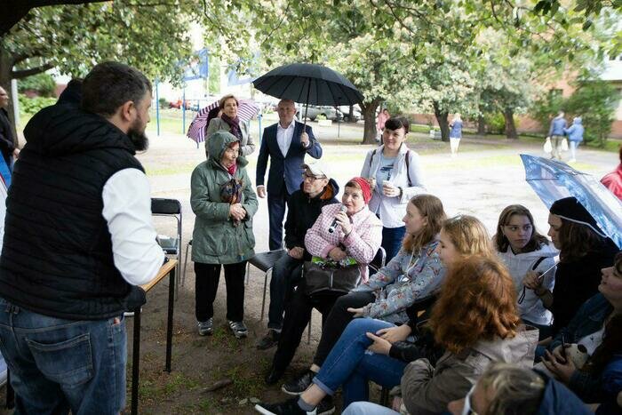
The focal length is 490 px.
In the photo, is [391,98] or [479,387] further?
[391,98]

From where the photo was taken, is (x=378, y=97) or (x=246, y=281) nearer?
(x=246, y=281)

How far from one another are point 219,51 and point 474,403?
320 inches

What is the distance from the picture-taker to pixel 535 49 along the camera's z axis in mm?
5223

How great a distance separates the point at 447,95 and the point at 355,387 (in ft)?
64.3

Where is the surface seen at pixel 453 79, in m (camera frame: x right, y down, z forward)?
(6.00, -5.39, 20.75)

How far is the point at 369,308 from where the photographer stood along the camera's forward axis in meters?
3.16

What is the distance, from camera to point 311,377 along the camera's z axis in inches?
130

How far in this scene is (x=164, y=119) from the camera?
1179 inches

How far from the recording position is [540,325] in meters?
3.14

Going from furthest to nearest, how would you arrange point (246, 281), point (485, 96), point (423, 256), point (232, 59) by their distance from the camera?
1. point (485, 96)
2. point (232, 59)
3. point (246, 281)
4. point (423, 256)

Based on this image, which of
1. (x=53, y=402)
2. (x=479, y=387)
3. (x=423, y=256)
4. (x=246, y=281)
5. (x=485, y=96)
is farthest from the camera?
(x=485, y=96)

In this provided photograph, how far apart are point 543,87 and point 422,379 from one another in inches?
1058

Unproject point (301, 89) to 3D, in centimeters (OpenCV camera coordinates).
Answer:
(-9, -118, 491)

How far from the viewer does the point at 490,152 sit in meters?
21.3

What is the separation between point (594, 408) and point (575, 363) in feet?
1.08

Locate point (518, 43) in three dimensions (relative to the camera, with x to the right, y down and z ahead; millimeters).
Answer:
(2190, -1725, 5203)

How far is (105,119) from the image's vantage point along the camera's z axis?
1.81 m

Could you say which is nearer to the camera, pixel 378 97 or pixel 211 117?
pixel 211 117

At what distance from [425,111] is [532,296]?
61.8ft

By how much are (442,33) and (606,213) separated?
3866mm

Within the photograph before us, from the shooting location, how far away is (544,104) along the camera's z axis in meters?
28.2

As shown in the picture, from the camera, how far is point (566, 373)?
87.8 inches
